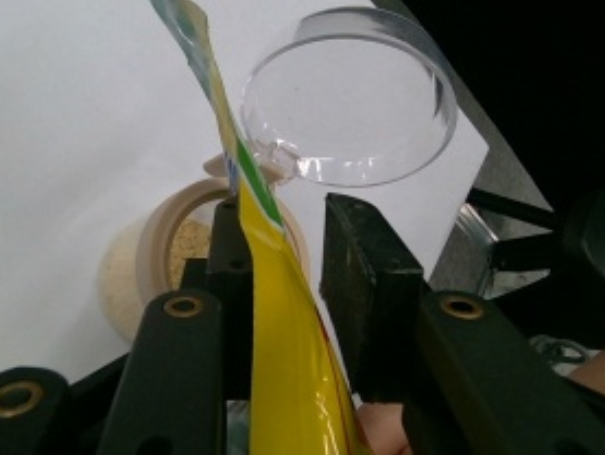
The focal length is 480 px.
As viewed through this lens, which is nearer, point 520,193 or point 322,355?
point 322,355

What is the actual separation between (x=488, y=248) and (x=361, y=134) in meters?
1.504

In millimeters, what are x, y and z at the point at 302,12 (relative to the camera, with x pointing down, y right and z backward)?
(-172, -1, -381)

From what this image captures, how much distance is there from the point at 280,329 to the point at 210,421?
3.0 centimetres

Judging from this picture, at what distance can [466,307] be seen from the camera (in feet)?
0.262

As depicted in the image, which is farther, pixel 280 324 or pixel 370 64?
pixel 370 64

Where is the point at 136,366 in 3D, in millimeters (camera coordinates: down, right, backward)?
(18, -22, -60)

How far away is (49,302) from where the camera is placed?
0.238 m

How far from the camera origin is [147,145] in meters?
0.286

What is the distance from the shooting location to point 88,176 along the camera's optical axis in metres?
0.261

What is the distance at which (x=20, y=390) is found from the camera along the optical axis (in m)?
0.057

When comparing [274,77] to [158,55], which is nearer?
[274,77]

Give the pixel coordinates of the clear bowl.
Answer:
[350, 97]

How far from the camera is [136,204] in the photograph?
275 mm

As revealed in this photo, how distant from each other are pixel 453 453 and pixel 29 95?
0.891ft

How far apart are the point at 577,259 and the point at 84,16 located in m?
0.394

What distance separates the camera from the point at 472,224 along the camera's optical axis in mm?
1582

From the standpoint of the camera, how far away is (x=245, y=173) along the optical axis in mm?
117
